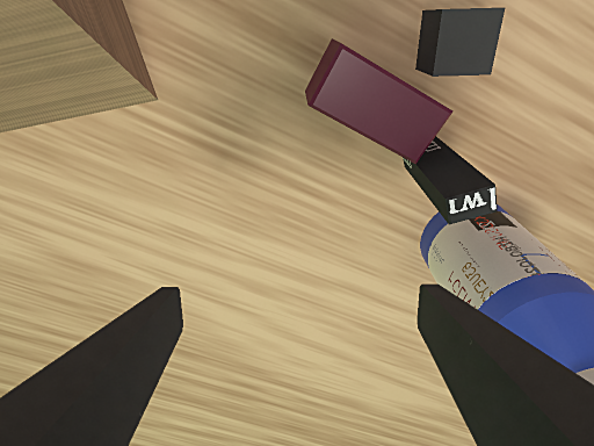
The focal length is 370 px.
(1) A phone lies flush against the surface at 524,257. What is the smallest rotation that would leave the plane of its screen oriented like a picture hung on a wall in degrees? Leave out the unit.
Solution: 0
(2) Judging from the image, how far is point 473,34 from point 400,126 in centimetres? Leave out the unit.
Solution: 4.7
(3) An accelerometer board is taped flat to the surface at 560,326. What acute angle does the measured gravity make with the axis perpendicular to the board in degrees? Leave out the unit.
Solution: 59
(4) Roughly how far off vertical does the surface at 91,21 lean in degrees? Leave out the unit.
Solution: 0
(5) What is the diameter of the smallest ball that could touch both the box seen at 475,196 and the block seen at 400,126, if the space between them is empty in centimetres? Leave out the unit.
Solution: 0.5
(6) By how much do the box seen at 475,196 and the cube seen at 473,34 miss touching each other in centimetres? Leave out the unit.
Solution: 3.3
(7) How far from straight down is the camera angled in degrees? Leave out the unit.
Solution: 29
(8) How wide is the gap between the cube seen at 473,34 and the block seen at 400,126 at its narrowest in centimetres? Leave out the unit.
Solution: 0.8
